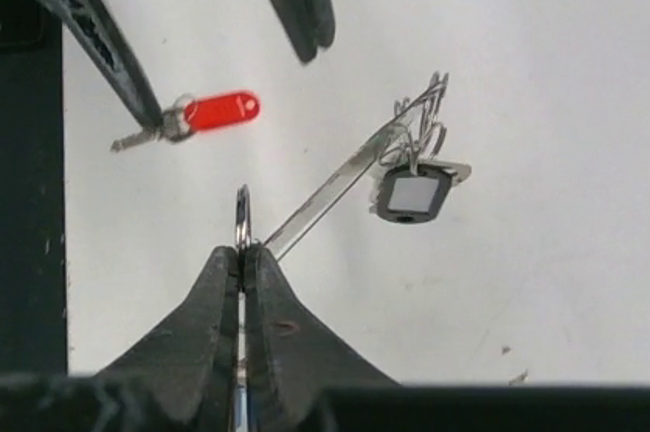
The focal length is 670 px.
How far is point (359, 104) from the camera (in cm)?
42.8
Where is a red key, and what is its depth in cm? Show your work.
Position in the image: (222, 110)
Opposite edges: (185, 118), (258, 103)
Apparent size = √((258 - 185)² + (118 - 103)²) = 75 px
Real size ≈ 4.7 cm
Distance = focal length × real size / apparent size = 670 × 4.7 / 75 = 42.0 cm
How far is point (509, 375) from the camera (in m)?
0.351
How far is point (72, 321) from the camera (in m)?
0.365
